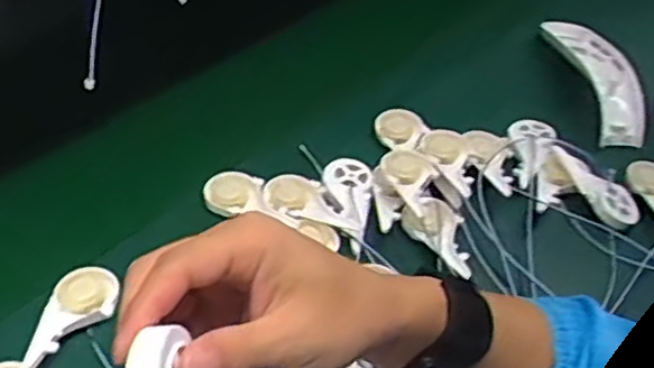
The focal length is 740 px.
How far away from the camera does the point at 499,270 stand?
1.967ft

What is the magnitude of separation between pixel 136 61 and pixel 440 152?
1.785m

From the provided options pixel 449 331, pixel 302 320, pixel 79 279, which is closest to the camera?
pixel 302 320

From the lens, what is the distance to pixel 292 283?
12.48 inches

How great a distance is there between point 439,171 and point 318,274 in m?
0.340

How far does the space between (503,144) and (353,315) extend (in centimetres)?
40.5

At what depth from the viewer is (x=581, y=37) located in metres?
0.831

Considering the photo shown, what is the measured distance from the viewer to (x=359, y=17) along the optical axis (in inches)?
44.88

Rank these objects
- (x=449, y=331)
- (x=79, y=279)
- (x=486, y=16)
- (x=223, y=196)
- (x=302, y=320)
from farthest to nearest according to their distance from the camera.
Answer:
(x=486, y=16) > (x=223, y=196) > (x=79, y=279) > (x=449, y=331) > (x=302, y=320)

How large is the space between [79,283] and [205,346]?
29.9cm

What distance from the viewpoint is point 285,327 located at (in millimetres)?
307

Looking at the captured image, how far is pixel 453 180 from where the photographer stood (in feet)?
2.052

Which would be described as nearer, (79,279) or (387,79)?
(79,279)

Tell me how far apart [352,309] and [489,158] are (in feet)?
1.260

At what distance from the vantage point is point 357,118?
43.72 inches

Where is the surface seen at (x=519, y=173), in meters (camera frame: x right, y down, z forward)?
(0.175, -0.010, 0.674)

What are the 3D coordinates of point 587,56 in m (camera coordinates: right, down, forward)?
(0.270, -0.132, 0.771)

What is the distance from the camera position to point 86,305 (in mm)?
537

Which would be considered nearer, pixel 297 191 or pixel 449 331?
pixel 449 331

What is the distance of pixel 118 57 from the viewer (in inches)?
90.42

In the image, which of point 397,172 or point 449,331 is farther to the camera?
point 397,172

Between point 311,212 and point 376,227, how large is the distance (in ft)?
0.180

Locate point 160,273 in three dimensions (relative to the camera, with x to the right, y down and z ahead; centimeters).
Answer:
(-6.6, 3.5, 29.6)
